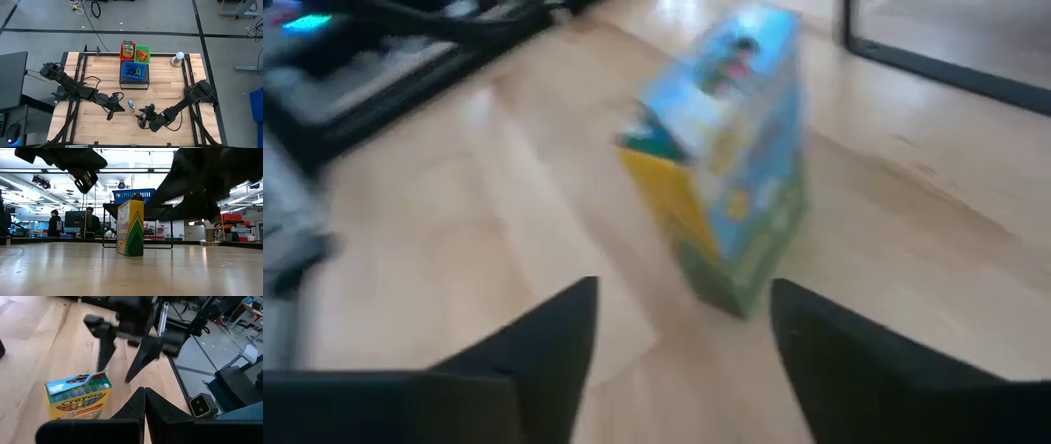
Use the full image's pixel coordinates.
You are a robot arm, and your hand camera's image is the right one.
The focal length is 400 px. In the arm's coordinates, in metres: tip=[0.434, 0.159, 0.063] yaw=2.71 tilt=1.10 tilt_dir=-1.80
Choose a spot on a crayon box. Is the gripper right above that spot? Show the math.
Crayon box: pixel (724, 166)
Going straight down, the gripper lands at: (744, 379)
Gap right in the image ~ 0.015 m (measured in the arm's xy plane; from this camera angle, the point appears left of the landing spot)
Gap up in the image ~ 0.036 m
Image right, in the arm's axes = (cos(yaw), sin(yaw)) = (cos(2.71), sin(2.71)) = (-0.908, 0.418)
Image up, in the arm's axes = (-sin(yaw), cos(yaw)) = (-0.418, -0.908)
Move = gap right * image right + gap up * image up = 0.015 * (-0.908, 0.418) + 0.036 * (-0.418, -0.908) = (-0.029, -0.026) m
Target = tip + move = (0.434, 0.159) + (-0.029, -0.026) = (0.405, 0.133) m
Distance to move = sqrt((-0.029)**2 + (-0.026)**2) = 0.039 m
Lined up (within 0.02 m)? 0.039 >= 0.02, so no
